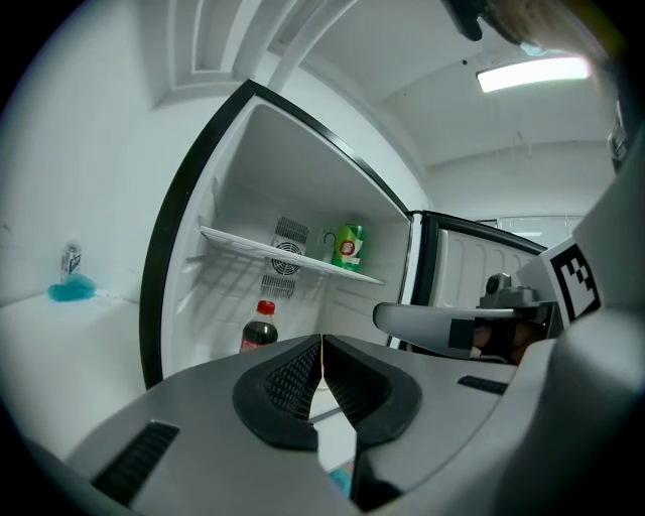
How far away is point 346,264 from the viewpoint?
323 millimetres

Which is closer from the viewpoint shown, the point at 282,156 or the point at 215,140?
the point at 215,140

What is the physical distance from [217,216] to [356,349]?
28.5 centimetres

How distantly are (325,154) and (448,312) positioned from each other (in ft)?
0.753

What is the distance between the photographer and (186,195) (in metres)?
0.095

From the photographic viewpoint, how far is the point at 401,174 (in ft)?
4.558

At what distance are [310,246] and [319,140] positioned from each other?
0.895 ft

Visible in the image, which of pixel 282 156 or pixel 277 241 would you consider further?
pixel 277 241

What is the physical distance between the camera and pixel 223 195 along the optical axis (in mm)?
215

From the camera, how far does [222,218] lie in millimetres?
278

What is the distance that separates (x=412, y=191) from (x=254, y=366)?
6.641 feet

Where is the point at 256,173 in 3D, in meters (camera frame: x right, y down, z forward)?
(-0.126, -0.163, 0.255)

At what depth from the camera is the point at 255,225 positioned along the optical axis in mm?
324

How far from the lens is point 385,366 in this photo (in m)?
0.062

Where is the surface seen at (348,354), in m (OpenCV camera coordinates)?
(0.015, 0.055, 0.078)

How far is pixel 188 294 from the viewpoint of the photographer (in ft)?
0.512

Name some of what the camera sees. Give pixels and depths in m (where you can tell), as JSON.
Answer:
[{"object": "fridge", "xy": [292, 171], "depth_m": 0.243}, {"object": "ceiling strip lamp", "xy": [533, 72]}]

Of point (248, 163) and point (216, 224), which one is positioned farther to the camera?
point (216, 224)
